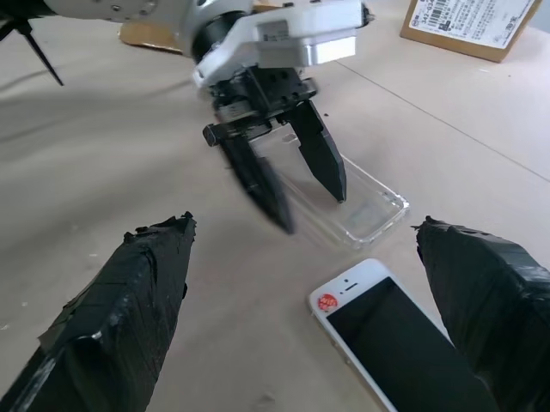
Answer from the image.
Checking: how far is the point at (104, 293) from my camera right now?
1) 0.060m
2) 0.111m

1) 0.060m

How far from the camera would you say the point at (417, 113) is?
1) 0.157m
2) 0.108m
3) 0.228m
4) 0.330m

4) 0.330m

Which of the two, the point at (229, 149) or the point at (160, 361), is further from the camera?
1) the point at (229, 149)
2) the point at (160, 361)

1) the point at (229, 149)

